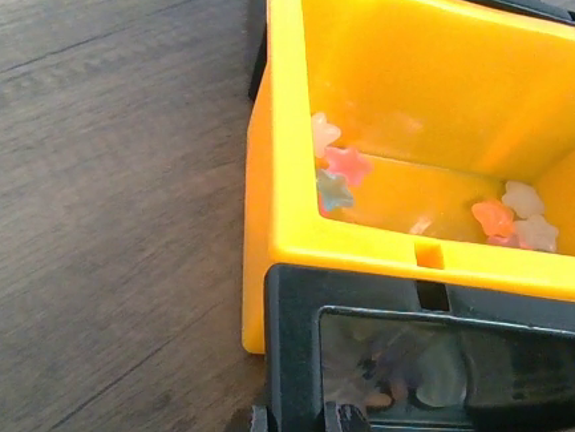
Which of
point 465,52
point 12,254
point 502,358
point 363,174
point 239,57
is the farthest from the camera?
point 239,57

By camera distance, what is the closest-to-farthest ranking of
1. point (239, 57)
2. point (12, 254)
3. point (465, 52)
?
point (12, 254), point (465, 52), point (239, 57)

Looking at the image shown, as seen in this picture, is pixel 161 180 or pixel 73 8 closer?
pixel 161 180

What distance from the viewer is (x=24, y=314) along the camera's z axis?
16.1cm

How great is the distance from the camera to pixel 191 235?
195 mm

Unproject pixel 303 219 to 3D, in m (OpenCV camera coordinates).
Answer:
(0.003, 0.001, 0.109)

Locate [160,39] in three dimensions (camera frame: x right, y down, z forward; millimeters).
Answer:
(-61, -84, 254)

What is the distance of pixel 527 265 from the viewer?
0.395 ft

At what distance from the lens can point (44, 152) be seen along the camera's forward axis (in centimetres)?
19.9

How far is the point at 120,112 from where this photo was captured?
8.69 inches

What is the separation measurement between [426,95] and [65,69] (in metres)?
0.153

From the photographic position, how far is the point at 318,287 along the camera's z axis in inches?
3.97

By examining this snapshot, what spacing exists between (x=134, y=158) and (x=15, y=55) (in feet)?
0.237

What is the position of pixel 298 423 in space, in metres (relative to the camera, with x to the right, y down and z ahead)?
(0.002, 0.034, 0.084)

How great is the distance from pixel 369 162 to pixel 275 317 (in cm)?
15.4

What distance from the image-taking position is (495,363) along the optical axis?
0.125m

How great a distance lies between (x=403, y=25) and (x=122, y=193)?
120 mm

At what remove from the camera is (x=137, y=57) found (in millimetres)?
242

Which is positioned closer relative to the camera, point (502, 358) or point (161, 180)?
point (502, 358)

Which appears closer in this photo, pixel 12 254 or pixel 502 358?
pixel 502 358

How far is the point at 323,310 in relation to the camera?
9.9 cm

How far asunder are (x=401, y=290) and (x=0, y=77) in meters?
0.190

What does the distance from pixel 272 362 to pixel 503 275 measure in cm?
5.9
